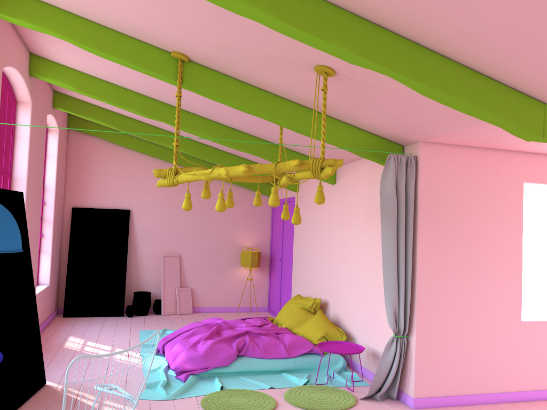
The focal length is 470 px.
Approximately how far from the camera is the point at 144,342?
2723mm

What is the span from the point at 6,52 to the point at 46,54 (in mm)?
966

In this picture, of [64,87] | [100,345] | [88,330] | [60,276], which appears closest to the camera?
[64,87]

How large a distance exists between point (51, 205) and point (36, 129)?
2.22 m

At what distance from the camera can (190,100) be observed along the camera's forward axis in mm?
6339

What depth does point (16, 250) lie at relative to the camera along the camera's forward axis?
2.62 meters

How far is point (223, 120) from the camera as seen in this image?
6.85 metres

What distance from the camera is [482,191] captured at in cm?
548

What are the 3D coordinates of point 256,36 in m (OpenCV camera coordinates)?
(-0.14, -1.46, 3.96)

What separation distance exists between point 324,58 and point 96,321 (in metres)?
7.21

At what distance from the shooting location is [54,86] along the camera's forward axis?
7.81m

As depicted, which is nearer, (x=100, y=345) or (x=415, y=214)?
(x=415, y=214)

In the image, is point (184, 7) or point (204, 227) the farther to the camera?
point (204, 227)

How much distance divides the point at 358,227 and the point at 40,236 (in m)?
5.84

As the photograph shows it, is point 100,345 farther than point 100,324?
No

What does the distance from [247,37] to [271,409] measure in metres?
3.66

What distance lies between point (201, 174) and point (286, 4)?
1885 millimetres

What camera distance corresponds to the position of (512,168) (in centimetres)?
560

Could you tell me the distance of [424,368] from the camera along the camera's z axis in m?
5.20

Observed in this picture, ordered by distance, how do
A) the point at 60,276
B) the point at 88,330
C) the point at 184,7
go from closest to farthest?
the point at 184,7, the point at 88,330, the point at 60,276

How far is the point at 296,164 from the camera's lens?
13.4 ft

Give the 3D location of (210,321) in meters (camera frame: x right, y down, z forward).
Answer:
(-0.98, 1.74, 7.40)

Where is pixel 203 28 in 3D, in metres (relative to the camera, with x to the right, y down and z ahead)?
(-0.61, -1.58, 4.11)
